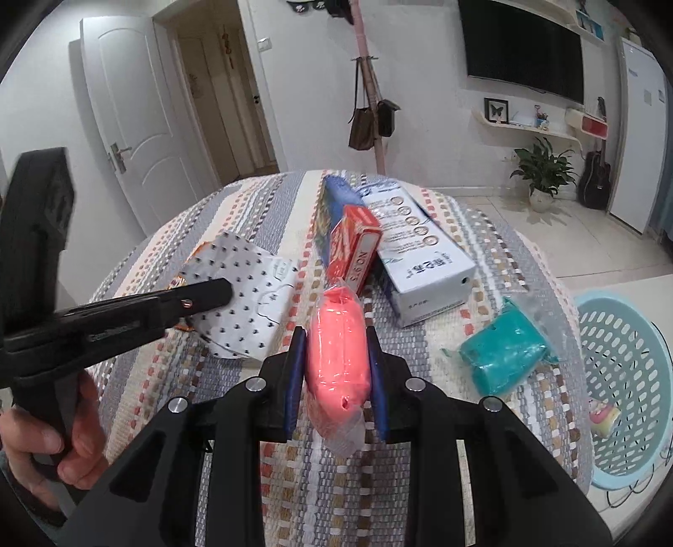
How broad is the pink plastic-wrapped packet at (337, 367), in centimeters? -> Looks like 2.3 centimeters.
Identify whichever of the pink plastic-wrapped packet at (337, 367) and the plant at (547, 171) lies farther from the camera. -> The more distant is the plant.
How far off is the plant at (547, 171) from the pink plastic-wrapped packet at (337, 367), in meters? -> Roughly 1.900 meters.
